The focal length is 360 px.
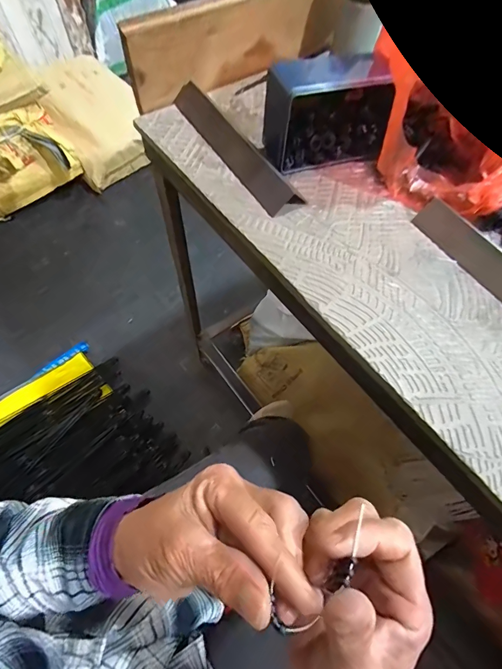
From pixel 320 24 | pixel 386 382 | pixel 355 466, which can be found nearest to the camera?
pixel 386 382

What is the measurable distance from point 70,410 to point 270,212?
91.7 cm

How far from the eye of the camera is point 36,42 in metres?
1.728

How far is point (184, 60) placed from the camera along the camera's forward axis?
47.0 cm

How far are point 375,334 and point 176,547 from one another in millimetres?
257

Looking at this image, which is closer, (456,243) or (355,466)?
(456,243)

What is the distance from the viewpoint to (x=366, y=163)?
0.472 m

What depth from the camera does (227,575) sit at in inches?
6.40

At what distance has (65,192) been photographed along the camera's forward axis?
5.128ft

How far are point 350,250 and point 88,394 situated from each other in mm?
953

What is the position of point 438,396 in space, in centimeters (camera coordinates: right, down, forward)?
(16.7, 5.6, 32.6)

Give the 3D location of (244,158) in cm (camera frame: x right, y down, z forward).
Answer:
(-0.8, -21.3, 44.1)

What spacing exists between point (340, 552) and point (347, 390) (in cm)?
88.1

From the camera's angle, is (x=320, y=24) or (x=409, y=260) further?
(x=320, y=24)

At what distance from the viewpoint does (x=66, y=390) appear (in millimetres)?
1111

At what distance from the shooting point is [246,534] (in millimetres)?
169

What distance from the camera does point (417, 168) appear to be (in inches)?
17.28

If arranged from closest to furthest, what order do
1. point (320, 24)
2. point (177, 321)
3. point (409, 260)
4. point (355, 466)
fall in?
1. point (409, 260)
2. point (320, 24)
3. point (355, 466)
4. point (177, 321)

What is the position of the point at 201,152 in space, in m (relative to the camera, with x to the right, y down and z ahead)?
(-0.063, -0.231, 0.462)

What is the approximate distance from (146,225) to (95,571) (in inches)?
63.85

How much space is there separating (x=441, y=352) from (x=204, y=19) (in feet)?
1.564

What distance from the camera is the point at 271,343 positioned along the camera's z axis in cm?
116.1
